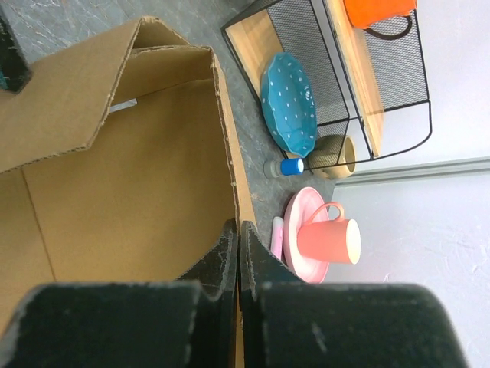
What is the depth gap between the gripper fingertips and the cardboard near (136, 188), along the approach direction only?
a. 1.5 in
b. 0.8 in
a. 1.5 in
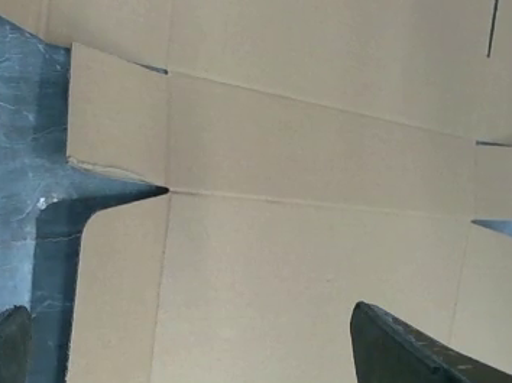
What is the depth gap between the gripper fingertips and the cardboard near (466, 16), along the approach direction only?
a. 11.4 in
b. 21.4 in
a. 11.4 in
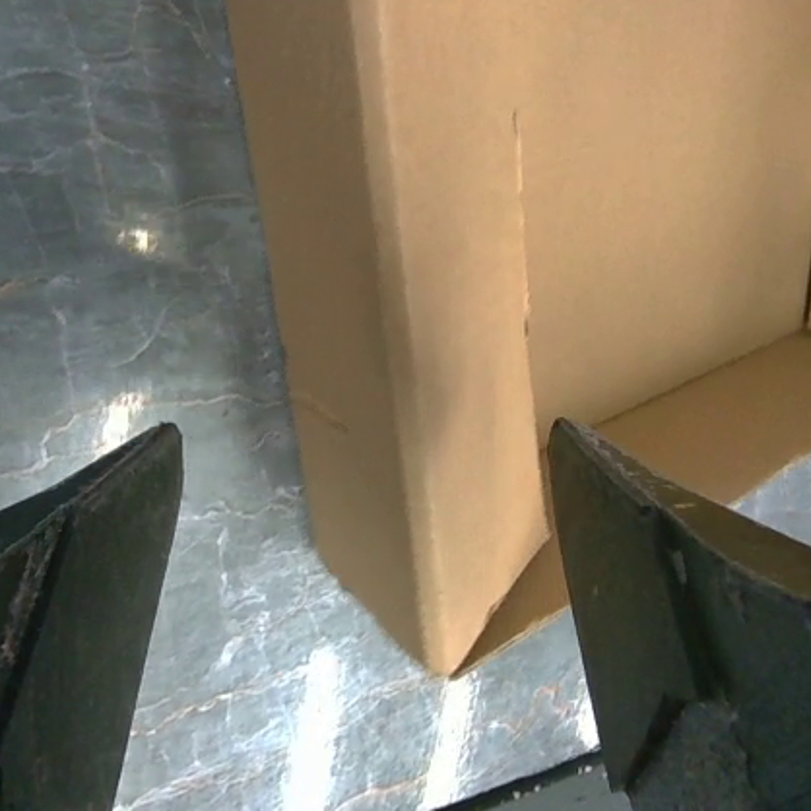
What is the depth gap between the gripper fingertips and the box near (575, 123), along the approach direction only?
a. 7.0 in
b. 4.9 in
b. 4.9 in
